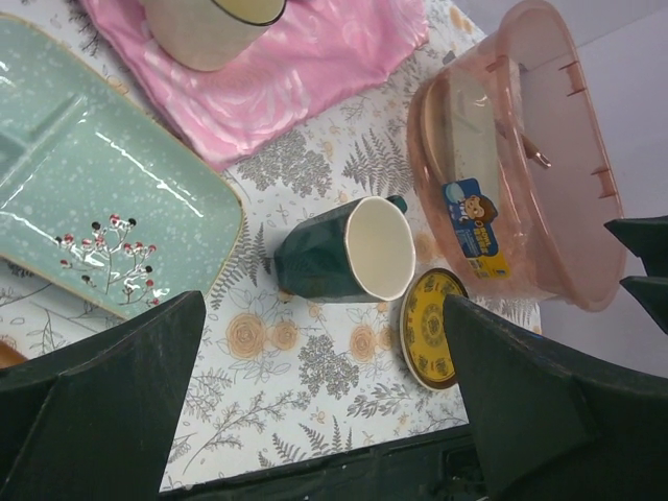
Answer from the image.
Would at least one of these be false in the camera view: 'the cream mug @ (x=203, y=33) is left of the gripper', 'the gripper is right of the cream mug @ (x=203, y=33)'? no
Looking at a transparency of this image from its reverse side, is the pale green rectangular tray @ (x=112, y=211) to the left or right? right
